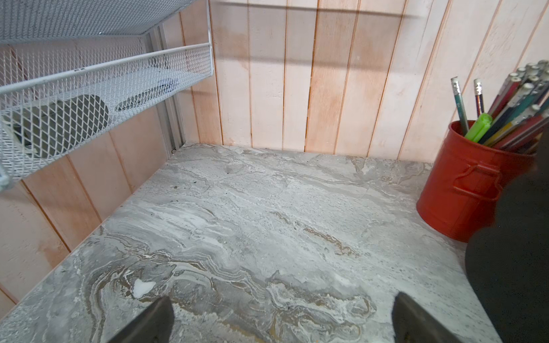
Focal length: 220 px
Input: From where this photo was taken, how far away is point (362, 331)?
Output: Approximately 0.190 m.
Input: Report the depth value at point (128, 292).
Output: Approximately 0.219 m.
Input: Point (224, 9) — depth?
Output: Approximately 0.380 m.
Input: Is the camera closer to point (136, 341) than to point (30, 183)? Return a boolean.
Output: True
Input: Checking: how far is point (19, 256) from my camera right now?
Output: Approximately 0.257 m.
